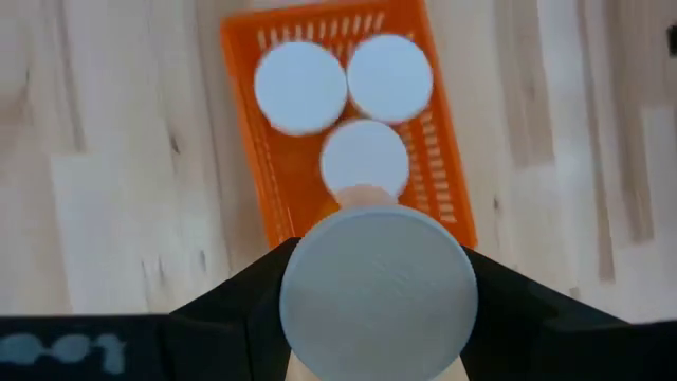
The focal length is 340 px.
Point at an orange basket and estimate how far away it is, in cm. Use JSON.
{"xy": [334, 24], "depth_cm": 19.0}
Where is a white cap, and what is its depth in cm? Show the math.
Pixel: (299, 79)
Opposite edges: (300, 42), (300, 134)
Apparent size = 134 - 42 = 92 px
True size ~ 4.5 cm
Distance from the camera = focal length * true size / apparent size = 340 * 4.5 / 92 = 16.6 cm
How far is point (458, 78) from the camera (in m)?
0.26
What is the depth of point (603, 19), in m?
0.28
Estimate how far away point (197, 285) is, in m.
0.22
